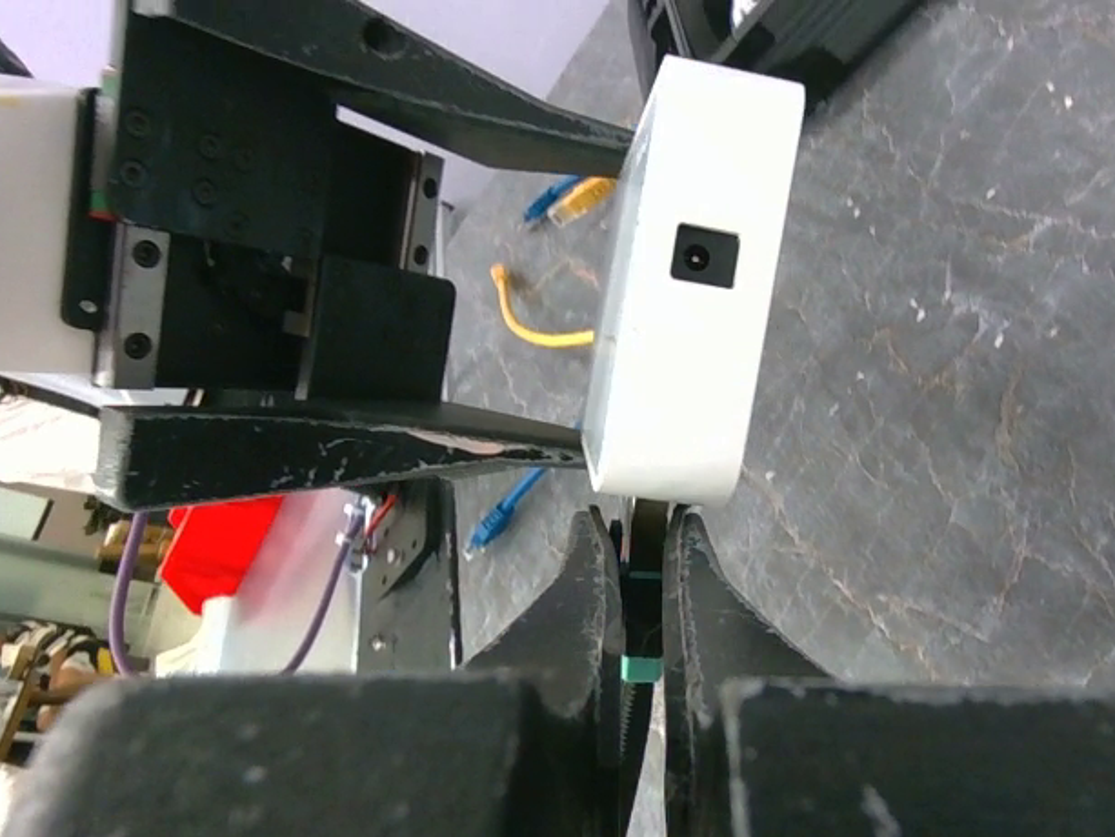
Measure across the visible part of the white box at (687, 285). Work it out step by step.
Actual size ≈ 6.6 cm
Opposite edges: (650, 498), (725, 67)
Size in pixels = sqrt((725 - 650)^2 + (498 - 67)^2) = 437 px
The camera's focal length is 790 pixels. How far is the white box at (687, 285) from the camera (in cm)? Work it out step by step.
Distance = focal length * actual size / size in pixels = 790 * 6.6 / 437 = 11.9 cm
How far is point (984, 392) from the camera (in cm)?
22.5
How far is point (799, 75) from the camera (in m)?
0.315
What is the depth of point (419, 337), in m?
0.232
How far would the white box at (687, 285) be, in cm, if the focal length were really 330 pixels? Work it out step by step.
Distance = focal length * actual size / size in pixels = 330 * 6.6 / 437 = 5.0 cm
